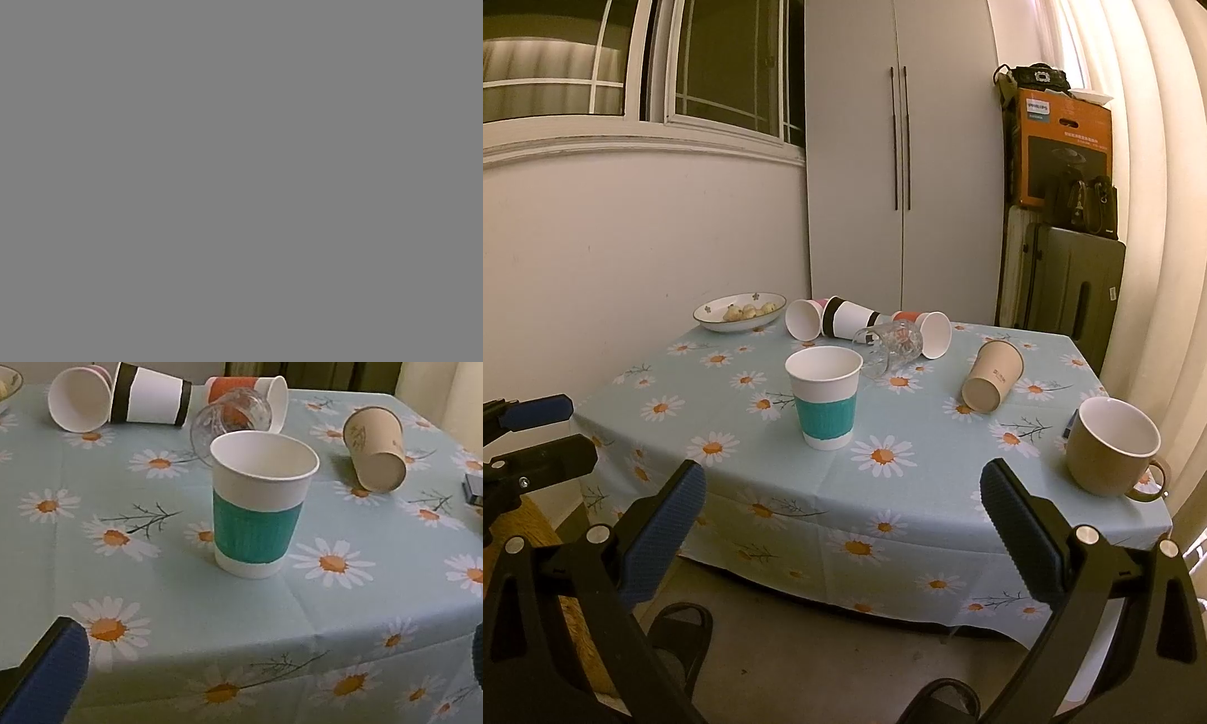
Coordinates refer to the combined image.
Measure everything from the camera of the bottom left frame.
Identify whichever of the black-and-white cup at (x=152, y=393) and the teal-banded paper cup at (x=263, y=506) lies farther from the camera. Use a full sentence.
Of the black-and-white cup at (x=152, y=393) and the teal-banded paper cup at (x=263, y=506), the one farther from the camera is the black-and-white cup.
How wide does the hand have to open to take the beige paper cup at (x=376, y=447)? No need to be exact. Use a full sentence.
Measured across, the beige paper cup at (x=376, y=447) comes to 6 cm.
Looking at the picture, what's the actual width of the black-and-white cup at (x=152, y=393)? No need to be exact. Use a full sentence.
The true width of the black-and-white cup at (x=152, y=393) is 6 cm.
